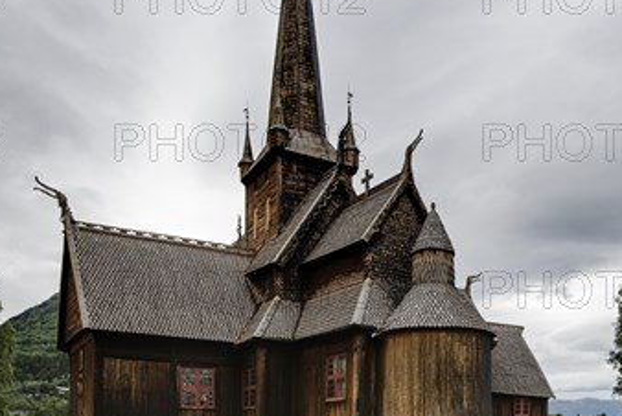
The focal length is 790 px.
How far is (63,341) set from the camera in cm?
3491

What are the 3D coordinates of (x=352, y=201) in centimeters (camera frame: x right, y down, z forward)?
(181, -28, 3473)

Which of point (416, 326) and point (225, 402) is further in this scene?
point (225, 402)

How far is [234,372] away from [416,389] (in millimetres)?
8634

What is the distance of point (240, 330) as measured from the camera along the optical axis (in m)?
32.3

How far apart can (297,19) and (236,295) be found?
50.3 feet

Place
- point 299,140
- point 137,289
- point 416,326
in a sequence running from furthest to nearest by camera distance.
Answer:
point 299,140
point 137,289
point 416,326

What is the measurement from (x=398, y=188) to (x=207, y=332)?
943 centimetres

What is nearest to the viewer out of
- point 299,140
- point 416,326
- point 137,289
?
point 416,326

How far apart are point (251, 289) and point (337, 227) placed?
504 cm

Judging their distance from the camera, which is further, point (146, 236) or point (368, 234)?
point (146, 236)

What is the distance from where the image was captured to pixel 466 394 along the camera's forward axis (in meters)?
26.4

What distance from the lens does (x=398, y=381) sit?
27.2 meters

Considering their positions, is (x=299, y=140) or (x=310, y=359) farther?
(x=299, y=140)

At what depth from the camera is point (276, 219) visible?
36488mm

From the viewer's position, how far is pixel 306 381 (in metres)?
30.9

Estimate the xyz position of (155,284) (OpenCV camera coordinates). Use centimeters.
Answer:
(-639, 313, 3221)

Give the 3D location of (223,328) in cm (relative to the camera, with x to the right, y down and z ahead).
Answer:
(-355, 488, 3189)

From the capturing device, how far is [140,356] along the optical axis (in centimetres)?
2995

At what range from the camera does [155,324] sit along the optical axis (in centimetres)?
3014

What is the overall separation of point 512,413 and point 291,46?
21199 millimetres

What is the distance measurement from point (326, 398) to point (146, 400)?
6.81 meters

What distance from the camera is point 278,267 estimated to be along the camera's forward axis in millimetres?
32774
